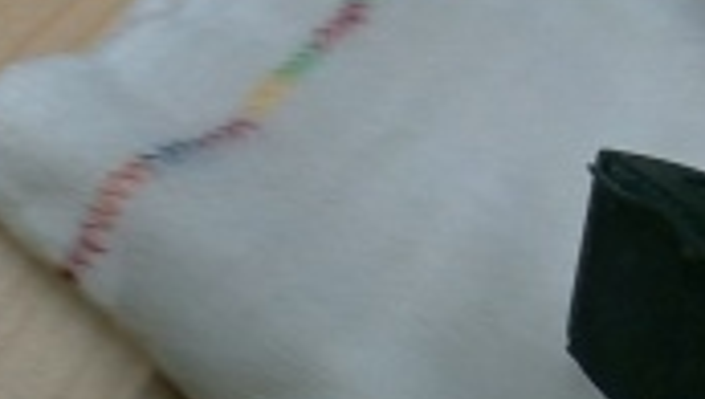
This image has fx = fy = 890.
Operator: In three-dimensional space, how far apart are the point at (165,54) and the point at (107,46)? In cm, please. Return JSON.
Robot: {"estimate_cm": 1.3}
Operator: Looking at this photo, what's the depth of the point at (107,46)? In cm, please. Return JSON.
Robot: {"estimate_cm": 14.9}
Operator: Which one's further back, the point at (662,287) or the point at (189,79)? Return JSON.
Robot: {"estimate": "point at (189,79)"}
Operator: What depth would a depth sensor at the camera report for the point at (165,54)? In cm, please. Return JSON.
Robot: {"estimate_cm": 14.3}
Operator: Checking: how far is the point at (478,83) from my camera right now? In cm, please. Return JSON.
Robot: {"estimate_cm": 14.9}
Operator: What depth would a depth sensor at the camera report for the point at (140,152)? In cm, please. Return JSON.
Robot: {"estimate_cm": 12.6}
Operator: Is the point at (572,266) less than 20 centimetres from the camera? Return JSON.
Robot: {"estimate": true}
